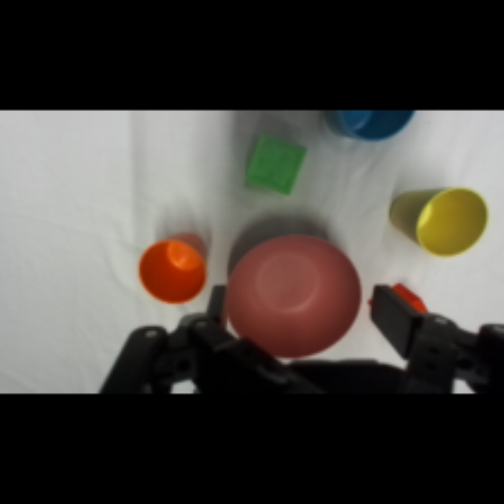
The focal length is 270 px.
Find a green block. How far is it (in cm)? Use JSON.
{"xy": [275, 165], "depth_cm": 31.3}
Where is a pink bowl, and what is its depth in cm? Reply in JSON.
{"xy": [293, 295], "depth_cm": 41.0}
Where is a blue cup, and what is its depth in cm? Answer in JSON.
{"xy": [361, 124], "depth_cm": 34.4}
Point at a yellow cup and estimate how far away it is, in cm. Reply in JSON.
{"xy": [444, 223], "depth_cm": 35.3}
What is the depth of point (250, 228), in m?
0.383
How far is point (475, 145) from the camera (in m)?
0.357
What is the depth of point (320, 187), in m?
0.369
